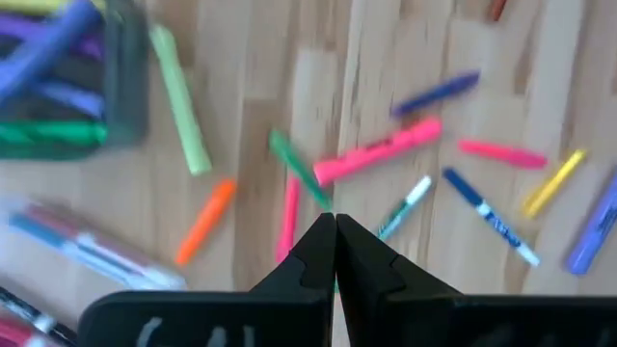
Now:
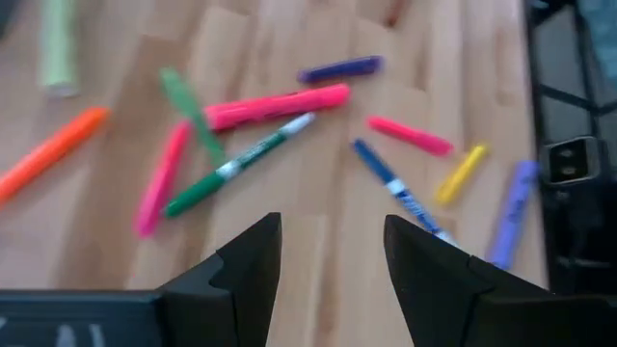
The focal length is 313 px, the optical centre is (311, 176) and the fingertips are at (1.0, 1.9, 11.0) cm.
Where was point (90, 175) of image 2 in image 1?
[235, 234]
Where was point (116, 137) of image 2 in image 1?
[246, 201]
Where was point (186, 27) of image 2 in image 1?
[282, 79]
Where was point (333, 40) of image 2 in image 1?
[425, 56]
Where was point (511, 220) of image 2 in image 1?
[597, 229]
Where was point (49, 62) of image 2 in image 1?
[189, 154]
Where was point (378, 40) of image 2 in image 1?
[475, 42]
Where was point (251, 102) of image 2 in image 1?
[350, 158]
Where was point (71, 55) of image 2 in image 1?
[201, 141]
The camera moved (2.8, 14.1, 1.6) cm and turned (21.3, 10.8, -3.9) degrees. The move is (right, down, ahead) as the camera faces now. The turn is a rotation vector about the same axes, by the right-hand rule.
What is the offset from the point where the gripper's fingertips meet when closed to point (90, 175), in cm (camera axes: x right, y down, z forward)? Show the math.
Same point in image 1: (235, 234)
Lens distortion: small
Without the rotation = (235, 234) rotated by (-21.3, -10.8, 3.9) degrees = (140, 371)
Parallax in y = 371 − 175 = 196 px
Pixels from centre = 371 − 176 = 195 px
Depth = (focal length × move down − pixels from centre × move ahead) ÷ parallax = (313 × 14.1 − 195 × 1.6) ÷ 196 = (4413.3 − 312) ÷ 196 = 4101.3 ÷ 196 = 20.9 cm
Right of the camera = (x − centre x) × depth ÷ focal length = (90 − 311) × 20.9 ÷ 313 = -14.8 cm
Down from the camera = (y − centre y) × depth ÷ focal length = (175 − 176) × 20.9 ÷ 313 = -0.1 cm
From the fingertips = (right, down, depth) − fingertips = (-14.8, -0.1, 20.9) − (1.0, 1.9, 11.0) = (-15.8, -2.0, 9.9) cm
Between the fingers? no
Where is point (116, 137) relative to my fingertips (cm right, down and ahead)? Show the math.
Same point in image 1: (246, 201)
Lens distortion: small
Without the rotation = (246, 201) rotated by (-21.3, -10.8, 3.9) degrees = (163, 326)
Parallax in y = 326 − 137 = 189 px
Pixels from centre = 326 − 176 = 150 px
Depth = (focal length × move down − pixels from centre × move ahead) ÷ parallax = (313 × 14.1 − 150 × 1.6) ÷ 189 = (4413.3 − 240) ÷ 189 = 4173.3 ÷ 189 = 22.1 cm
Right of the camera = (x − centre x) × depth ÷ focal length = (116 − 311) × 22.1 ÷ 313 = -13.8 cm
Down from the camera = (y − centre y) × depth ÷ focal length = (137 − 176) × 22.1 ÷ 313 = -2.8 cm
From the fingertips = (right, down, depth) − fingertips = (-13.8, -2.8, 22.1) − (1.0, 1.9, 11.0) = (-14.8, -4.7, 11.1) cm
Between the fingers? no
